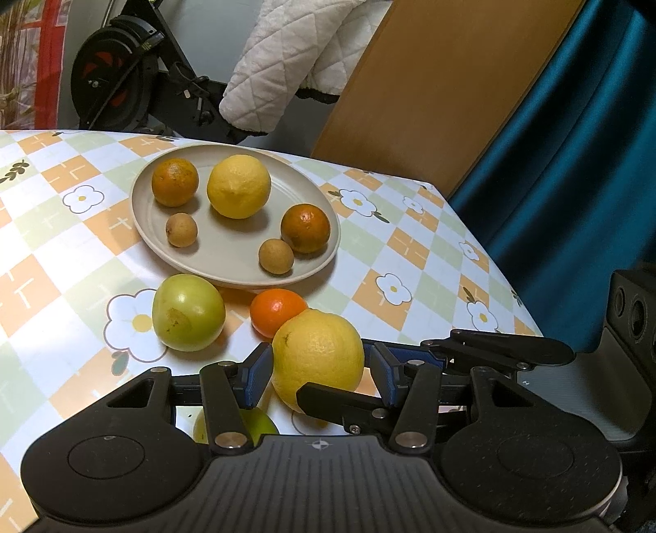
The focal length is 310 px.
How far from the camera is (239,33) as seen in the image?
2.853ft

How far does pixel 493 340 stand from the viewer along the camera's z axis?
0.554 feet

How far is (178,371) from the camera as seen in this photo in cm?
17.1

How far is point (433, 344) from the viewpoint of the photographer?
0.573 feet

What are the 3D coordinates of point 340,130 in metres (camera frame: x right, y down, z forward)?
(0.040, -0.298, 0.572)

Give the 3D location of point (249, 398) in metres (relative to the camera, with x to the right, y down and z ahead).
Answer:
(-0.025, 0.043, 0.102)

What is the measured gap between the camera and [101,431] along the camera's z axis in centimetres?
5.2

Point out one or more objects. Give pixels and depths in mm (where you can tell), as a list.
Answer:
- beige plate (230, 242): 254 mm
- big yellow lemon (318, 353): 150 mm
- wooden board (431, 82): 466 mm
- teal curtain (574, 164)
- small orange (277, 312): 199 mm
- green apple (189, 314): 158 mm

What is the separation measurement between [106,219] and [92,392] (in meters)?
0.152

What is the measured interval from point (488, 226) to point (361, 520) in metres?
0.656

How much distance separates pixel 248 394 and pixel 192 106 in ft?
3.358

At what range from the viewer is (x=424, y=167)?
59.6cm

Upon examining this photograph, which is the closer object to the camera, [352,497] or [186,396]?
[352,497]

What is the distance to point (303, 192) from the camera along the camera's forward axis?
1.071ft

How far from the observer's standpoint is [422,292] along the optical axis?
0.326 metres

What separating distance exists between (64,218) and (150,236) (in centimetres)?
9.3

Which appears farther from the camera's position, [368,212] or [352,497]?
[368,212]

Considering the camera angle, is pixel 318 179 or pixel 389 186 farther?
pixel 389 186
